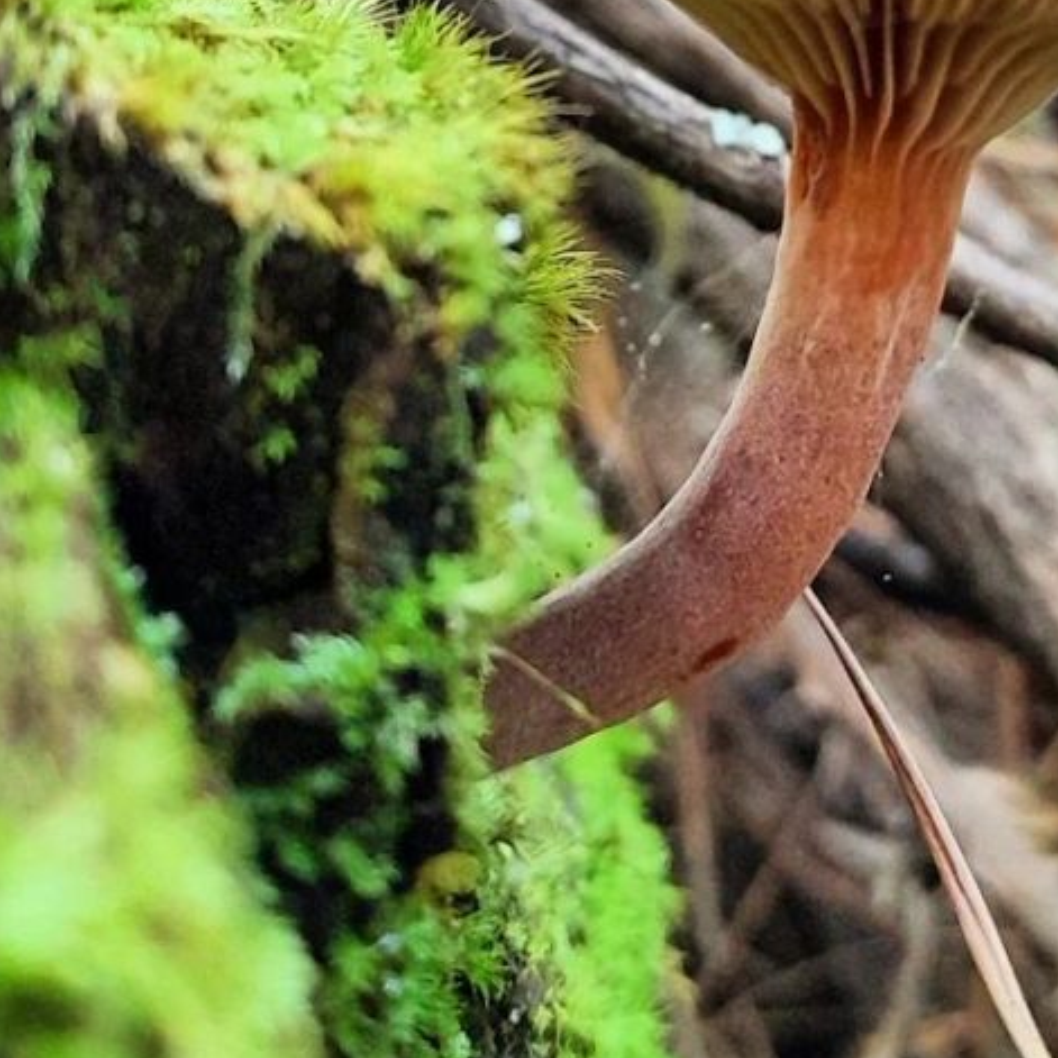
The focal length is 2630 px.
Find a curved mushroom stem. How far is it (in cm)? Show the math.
Position in the image: (753, 452)
Edges: (511, 764), (951, 153)
Span in pixels = √((951 - 511)² + (764 - 153)²) = 753 px
Actual span ≈ 4.8 cm
Distance from the camera = focal length × actual span / span in pixels = 2630 × 4.8 / 753 = 16.8 cm
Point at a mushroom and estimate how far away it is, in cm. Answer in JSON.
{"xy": [877, 160], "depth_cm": 17.4}
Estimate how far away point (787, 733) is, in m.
0.26
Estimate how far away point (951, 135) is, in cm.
17.4
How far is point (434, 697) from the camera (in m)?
0.13
